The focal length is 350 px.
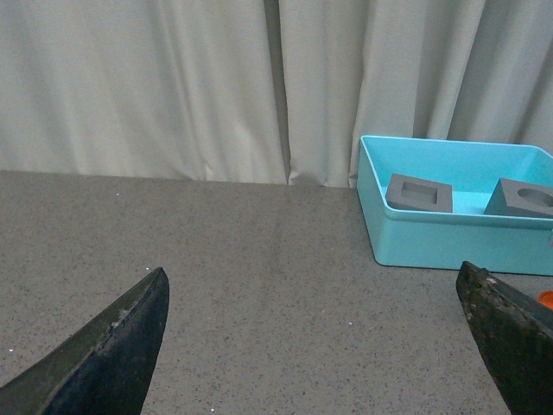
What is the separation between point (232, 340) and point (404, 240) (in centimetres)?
25.3

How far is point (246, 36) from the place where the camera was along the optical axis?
523 millimetres

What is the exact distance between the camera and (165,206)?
1.986 ft

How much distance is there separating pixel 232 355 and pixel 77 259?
276mm

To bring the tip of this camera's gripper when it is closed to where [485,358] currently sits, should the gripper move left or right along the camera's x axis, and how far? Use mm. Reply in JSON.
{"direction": "right", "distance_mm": 44}

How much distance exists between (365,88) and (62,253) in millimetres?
527

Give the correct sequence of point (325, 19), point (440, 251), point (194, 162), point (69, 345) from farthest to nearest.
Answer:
1. point (194, 162)
2. point (325, 19)
3. point (440, 251)
4. point (69, 345)

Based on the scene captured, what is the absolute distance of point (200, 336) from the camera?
0.388 meters

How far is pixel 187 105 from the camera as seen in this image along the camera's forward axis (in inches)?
23.79

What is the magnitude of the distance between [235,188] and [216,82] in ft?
0.633

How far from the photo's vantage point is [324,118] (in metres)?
0.596

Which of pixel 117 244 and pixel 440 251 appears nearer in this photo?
pixel 440 251

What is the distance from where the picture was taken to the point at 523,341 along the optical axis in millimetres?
76

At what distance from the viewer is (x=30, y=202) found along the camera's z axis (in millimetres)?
602

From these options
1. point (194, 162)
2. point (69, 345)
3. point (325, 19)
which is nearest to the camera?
point (69, 345)

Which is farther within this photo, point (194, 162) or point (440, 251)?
point (194, 162)

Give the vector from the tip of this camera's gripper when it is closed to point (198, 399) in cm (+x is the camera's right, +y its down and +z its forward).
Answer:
(-8.5, 16.2, 22.8)

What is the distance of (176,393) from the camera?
1.097 ft

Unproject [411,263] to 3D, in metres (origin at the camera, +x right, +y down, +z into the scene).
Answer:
(0.190, 0.071, 0.482)

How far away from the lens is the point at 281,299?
43.8cm

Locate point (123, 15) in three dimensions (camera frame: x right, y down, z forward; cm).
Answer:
(-23.1, -30.0, 51.9)

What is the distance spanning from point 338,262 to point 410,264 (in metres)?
0.101

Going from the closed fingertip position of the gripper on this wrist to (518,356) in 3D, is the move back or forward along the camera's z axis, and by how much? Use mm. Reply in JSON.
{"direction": "back", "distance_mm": 24}

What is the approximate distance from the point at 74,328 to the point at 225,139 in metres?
0.391

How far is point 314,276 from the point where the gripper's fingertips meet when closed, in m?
0.380

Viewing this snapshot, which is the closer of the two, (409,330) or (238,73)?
(409,330)

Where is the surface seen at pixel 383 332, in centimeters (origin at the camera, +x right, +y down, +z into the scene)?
(12.5, 13.9, 40.0)
